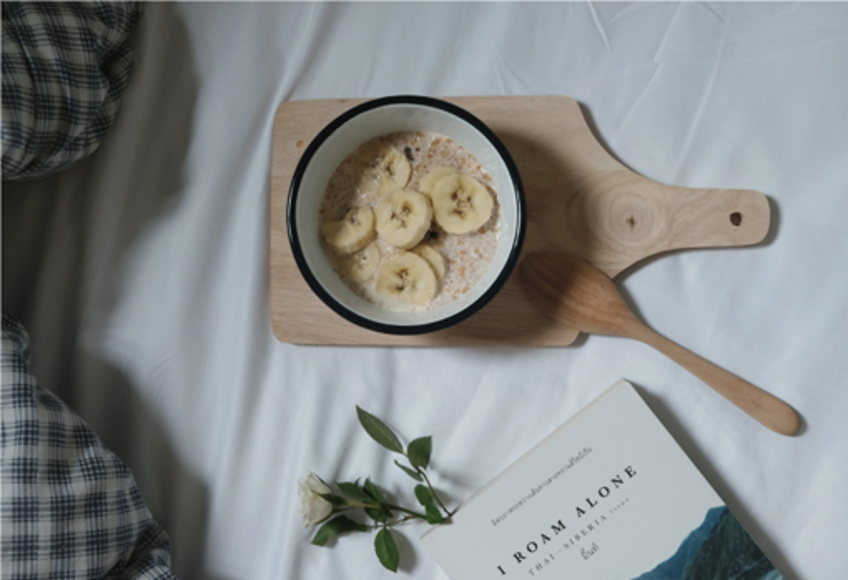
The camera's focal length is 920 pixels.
The black rim bowl at (406, 326) has a width of 127mm.
The real width of the green leafy sprig is roughly 63mm.
The physical width of the wooden cutting board comes out to 142mm.
From the viewpoint of this photo, the white bowl at (364, 132) is 520mm away.
Width-wise, the white bowl at (364, 132) comes in at 131mm.
In camera coordinates, the black rim bowl at (406, 326) has a depth of 495mm.
